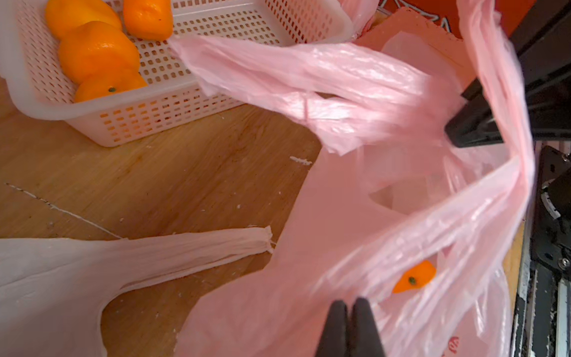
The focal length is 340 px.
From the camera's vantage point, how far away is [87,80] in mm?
396

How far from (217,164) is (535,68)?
34.9 cm

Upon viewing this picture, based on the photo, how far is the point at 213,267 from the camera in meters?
0.362

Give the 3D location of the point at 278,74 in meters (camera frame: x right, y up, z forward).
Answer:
(-0.002, 0.041, 0.140)

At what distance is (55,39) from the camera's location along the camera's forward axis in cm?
44.0

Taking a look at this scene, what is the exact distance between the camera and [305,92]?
144 millimetres

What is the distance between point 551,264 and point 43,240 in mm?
521

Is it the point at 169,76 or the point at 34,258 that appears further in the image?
the point at 169,76

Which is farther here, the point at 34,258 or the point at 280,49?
the point at 34,258

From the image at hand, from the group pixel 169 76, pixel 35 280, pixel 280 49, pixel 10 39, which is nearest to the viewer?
pixel 280 49

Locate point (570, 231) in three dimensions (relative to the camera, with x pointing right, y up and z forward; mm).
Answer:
(377, -68, 398)

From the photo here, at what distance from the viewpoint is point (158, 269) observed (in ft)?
1.116

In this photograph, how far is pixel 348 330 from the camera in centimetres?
8.5

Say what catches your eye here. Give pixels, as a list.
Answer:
- open pink bag (383, 261)

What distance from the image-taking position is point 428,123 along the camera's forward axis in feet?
0.505

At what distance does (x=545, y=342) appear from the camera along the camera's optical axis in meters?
0.344

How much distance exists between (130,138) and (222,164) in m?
0.101

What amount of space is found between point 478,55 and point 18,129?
46.9 centimetres
